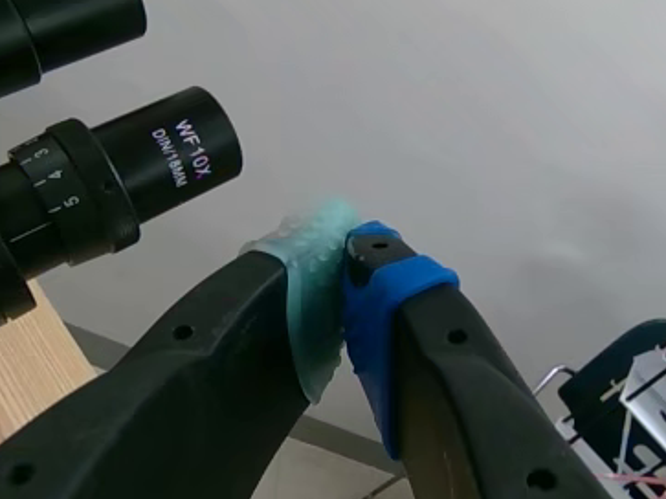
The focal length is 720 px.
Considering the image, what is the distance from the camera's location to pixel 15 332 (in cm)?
54.9

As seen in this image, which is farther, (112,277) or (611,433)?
(112,277)

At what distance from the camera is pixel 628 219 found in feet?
3.955

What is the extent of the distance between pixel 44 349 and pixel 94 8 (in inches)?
15.64

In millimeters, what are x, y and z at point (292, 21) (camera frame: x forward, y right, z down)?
(1019, -56, -323)

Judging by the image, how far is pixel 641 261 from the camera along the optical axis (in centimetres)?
126.3

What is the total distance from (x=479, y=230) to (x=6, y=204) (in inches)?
43.94

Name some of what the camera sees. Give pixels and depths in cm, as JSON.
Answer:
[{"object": "eyepiece", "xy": [162, 156], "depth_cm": 19.2}]

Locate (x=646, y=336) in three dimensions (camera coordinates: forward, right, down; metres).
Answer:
(1.119, 0.508, 0.142)

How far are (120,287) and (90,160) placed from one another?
1.214m

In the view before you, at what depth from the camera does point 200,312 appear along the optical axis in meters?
0.096

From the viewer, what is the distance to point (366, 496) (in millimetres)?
1707

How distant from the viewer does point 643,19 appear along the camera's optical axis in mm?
987

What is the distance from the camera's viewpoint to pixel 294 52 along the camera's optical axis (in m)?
1.048

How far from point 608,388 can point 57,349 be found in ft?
2.754

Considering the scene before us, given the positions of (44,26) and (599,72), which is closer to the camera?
(44,26)

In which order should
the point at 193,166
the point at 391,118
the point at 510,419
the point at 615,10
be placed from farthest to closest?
1. the point at 391,118
2. the point at 615,10
3. the point at 193,166
4. the point at 510,419

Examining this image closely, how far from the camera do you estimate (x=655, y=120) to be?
3.553 ft
